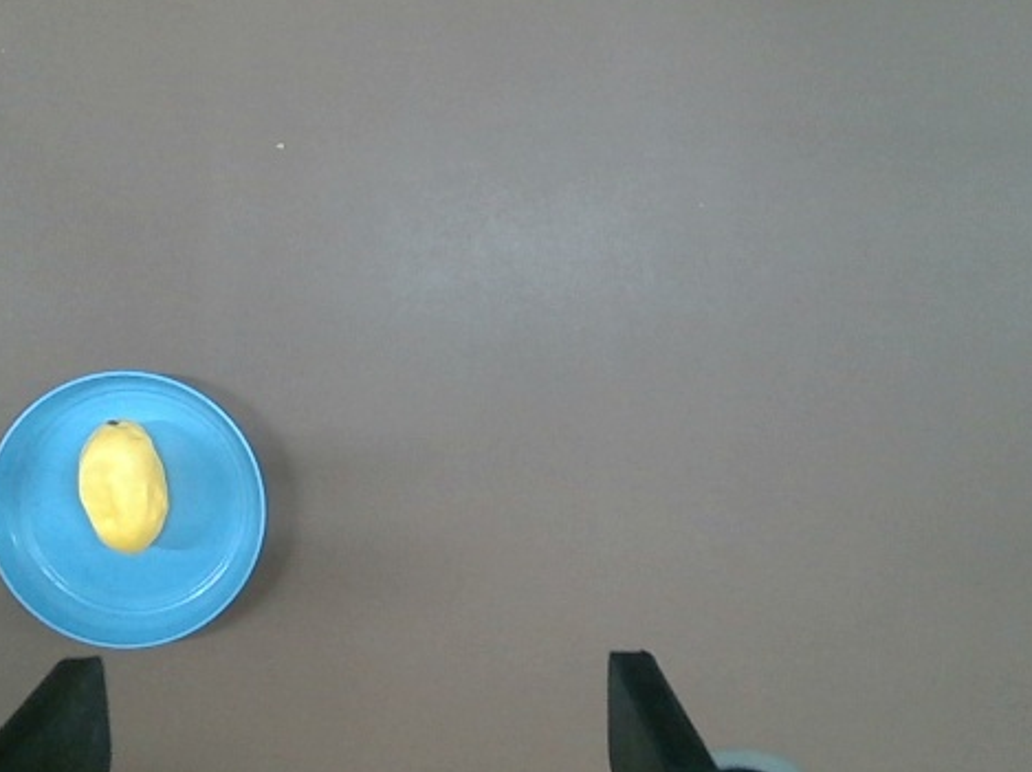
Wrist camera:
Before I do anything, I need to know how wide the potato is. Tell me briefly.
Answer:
Probably around 5.8 centimetres.
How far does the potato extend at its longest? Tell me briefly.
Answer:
I make the potato about 8.9 centimetres.
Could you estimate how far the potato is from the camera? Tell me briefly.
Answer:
It's roughly 56.1 centimetres from the lens.
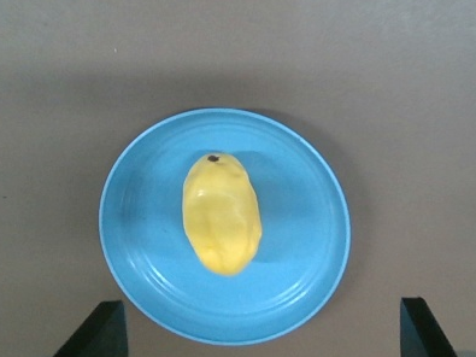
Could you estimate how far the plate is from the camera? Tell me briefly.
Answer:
It's roughly 37.2 centimetres from the lens.
